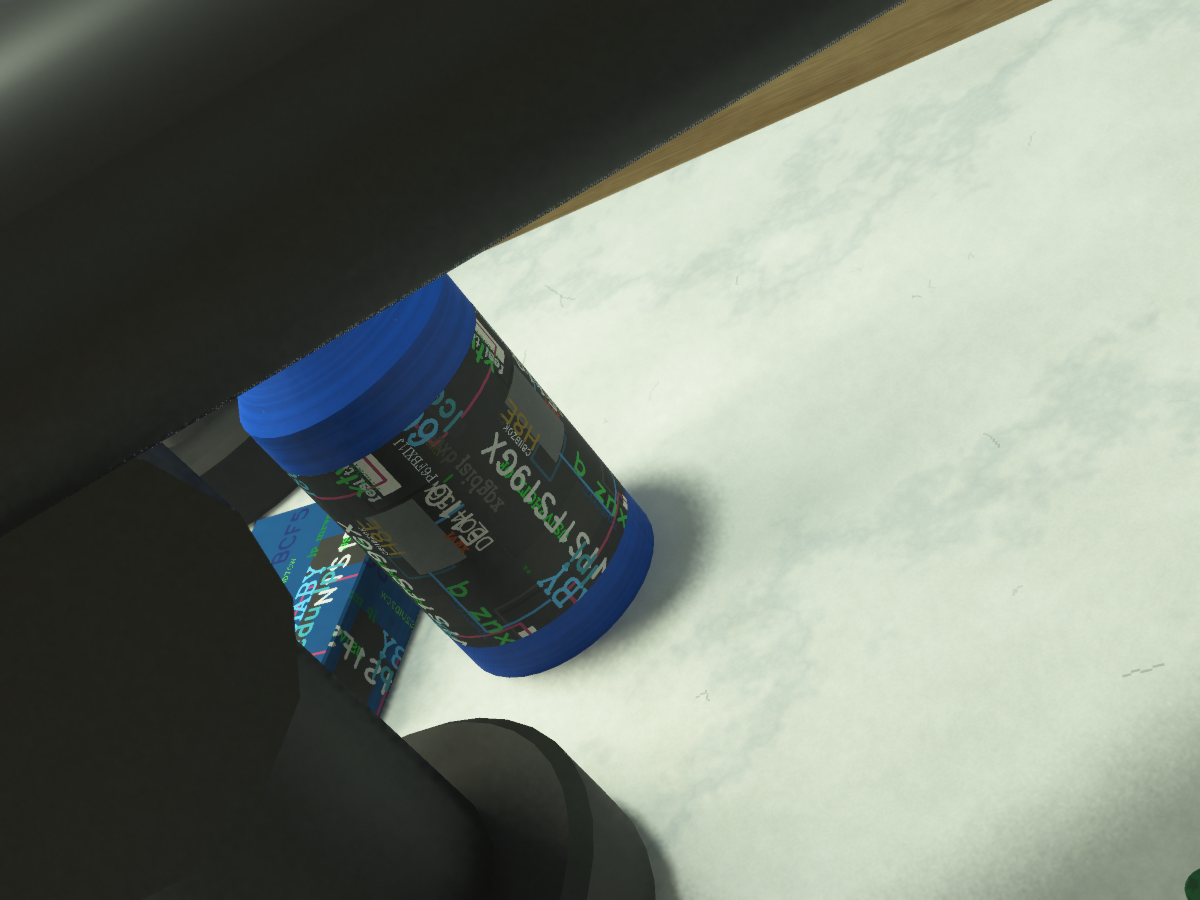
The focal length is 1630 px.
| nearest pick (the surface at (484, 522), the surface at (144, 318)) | The surface at (144, 318) |
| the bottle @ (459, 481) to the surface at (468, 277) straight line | 26.2cm |
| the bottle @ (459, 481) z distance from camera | 43.0cm |
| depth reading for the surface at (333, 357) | 41.1cm |
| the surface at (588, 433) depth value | 54.4cm |
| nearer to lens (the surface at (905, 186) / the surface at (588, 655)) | The surface at (588, 655) |
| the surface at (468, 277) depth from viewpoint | 67.9cm |
